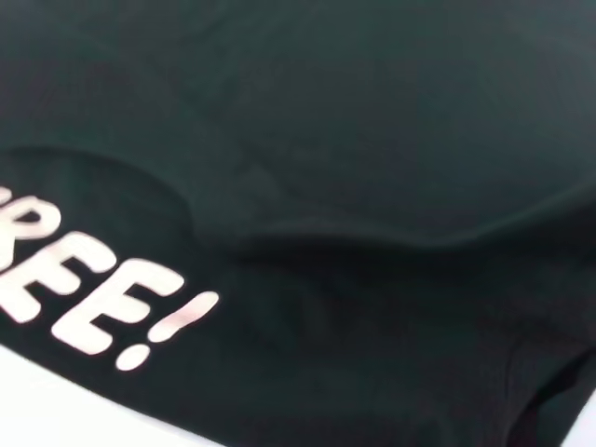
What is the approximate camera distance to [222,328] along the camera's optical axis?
245 mm

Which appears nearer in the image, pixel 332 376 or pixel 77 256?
pixel 332 376

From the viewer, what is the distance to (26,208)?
0.300 m

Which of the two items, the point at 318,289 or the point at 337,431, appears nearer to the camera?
the point at 337,431

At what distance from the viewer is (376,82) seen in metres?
0.352

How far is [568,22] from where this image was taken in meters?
0.381

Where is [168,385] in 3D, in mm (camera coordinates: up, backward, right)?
(-65, -229, -55)

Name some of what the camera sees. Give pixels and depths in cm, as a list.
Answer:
- shirt (373,140): 31.7 cm
- lettering (92,299): 25.9 cm

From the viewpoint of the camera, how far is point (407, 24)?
1.291 feet

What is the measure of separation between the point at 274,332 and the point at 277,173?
0.095m

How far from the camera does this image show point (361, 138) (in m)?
0.318

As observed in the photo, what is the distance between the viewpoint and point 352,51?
0.376m

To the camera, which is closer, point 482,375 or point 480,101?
point 482,375

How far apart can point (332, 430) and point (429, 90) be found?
21.5cm

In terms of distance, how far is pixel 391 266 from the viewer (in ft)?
0.854

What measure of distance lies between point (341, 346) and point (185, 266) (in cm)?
8.5

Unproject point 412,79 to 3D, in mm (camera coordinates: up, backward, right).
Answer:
(90, -351, 67)

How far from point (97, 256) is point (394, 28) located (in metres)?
0.250
